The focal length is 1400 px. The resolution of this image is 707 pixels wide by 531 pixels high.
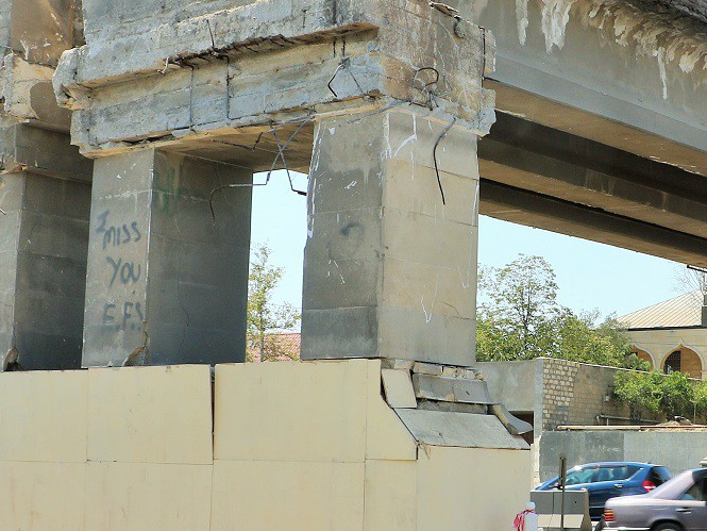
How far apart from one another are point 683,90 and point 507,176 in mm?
3029

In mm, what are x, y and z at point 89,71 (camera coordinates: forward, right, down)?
(12405, -2231, -1667)

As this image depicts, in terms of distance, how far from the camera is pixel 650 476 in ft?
110

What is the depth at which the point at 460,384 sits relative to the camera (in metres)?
10.7

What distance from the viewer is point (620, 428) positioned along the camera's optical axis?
48480mm

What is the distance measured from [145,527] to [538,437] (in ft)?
111

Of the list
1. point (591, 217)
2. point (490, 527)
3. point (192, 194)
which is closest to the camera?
point (490, 527)

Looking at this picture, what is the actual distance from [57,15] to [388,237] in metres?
5.35

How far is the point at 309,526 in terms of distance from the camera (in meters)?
10.1

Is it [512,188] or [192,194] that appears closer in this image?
[192,194]

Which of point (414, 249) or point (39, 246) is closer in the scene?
point (414, 249)

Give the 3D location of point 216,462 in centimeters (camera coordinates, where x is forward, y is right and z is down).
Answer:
(1078, -100, 147)

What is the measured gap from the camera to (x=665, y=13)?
14.8m

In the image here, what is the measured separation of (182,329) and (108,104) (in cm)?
205

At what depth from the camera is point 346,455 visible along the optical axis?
995 centimetres

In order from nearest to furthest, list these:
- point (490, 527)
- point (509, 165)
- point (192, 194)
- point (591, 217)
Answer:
point (490, 527) < point (192, 194) < point (509, 165) < point (591, 217)

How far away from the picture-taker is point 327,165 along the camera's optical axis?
10772mm

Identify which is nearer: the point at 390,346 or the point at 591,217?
the point at 390,346

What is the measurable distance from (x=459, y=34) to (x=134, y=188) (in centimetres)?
315

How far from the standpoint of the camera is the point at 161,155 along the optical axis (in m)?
12.2

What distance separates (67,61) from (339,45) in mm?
3107

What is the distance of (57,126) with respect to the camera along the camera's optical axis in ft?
45.9

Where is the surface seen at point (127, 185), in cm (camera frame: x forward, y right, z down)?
(1239, -191, -69)
